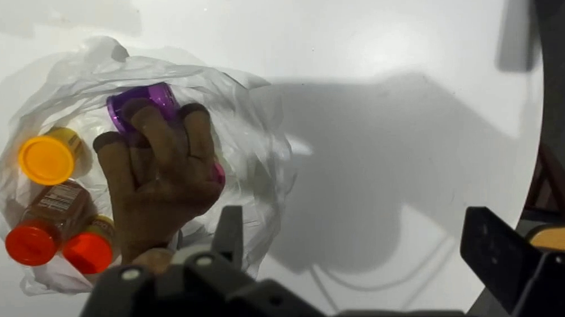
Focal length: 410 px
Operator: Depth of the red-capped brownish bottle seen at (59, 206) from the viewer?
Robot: 412 millimetres
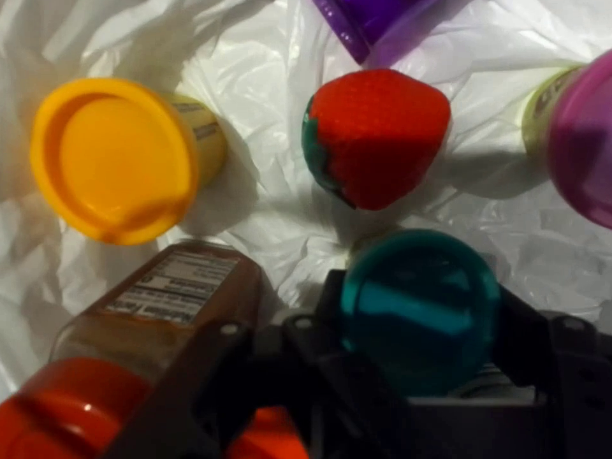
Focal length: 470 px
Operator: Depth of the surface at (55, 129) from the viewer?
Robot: 143 millimetres
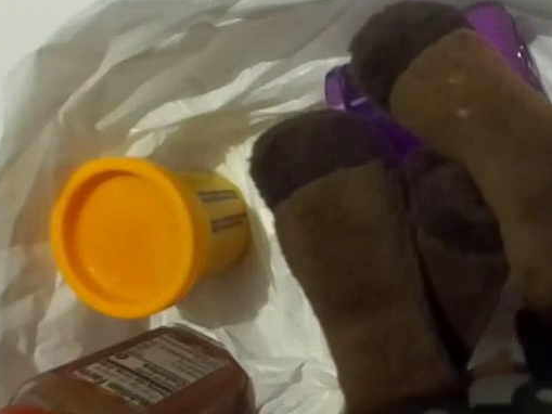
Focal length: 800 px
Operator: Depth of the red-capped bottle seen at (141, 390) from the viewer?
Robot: 255 millimetres
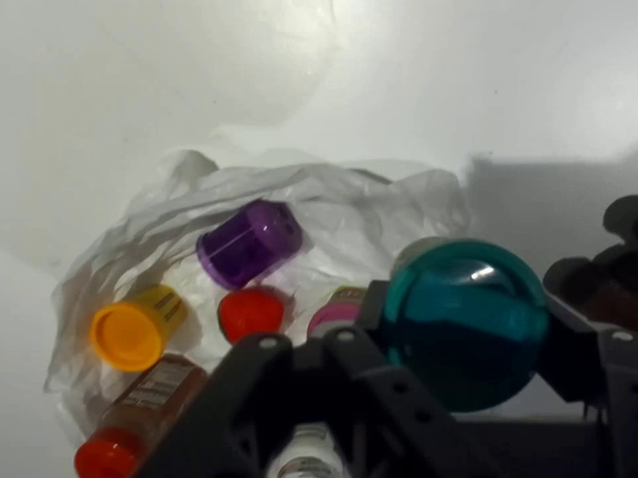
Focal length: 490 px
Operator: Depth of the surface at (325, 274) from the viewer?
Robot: 356 millimetres
